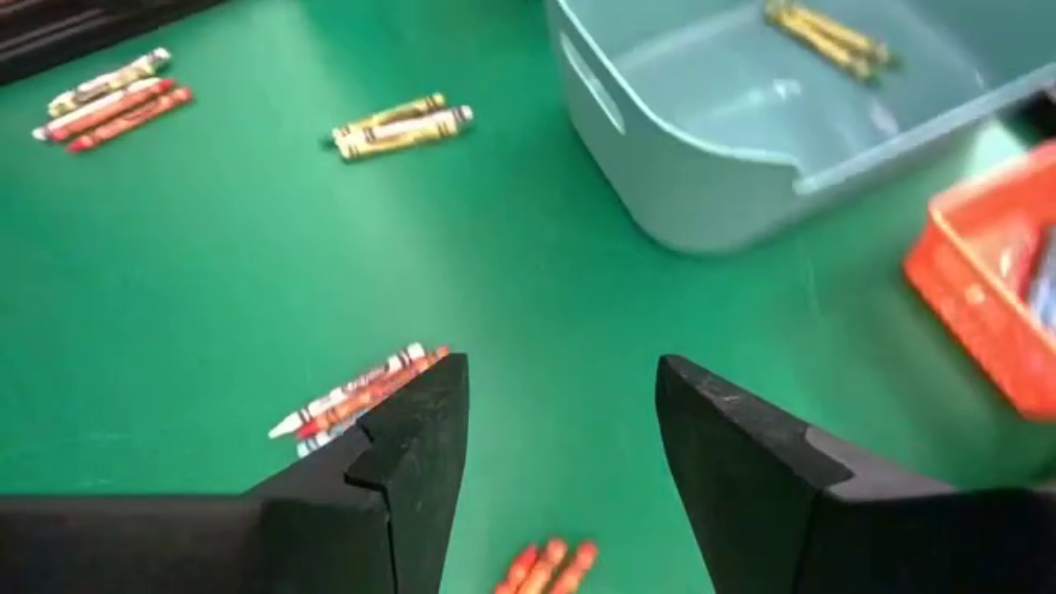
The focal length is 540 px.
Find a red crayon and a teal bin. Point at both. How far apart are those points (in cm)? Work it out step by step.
Red crayon: at (162, 104), depth ≈ 39.3 cm
Teal bin: at (735, 132), depth ≈ 33.5 cm
Offset across the image ≈ 40.1 cm
Depth offset = 39.3 - 33.5 = 5.8 cm
Total distance = sqrt(offset across the image^2 + depth offset^2) = sqrt(40.1^2 + 5.8^2) = 40.5 cm
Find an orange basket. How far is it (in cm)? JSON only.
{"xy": [999, 207], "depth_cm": 27.2}
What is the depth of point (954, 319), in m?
0.267
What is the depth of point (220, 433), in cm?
29.4
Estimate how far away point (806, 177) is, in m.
0.317
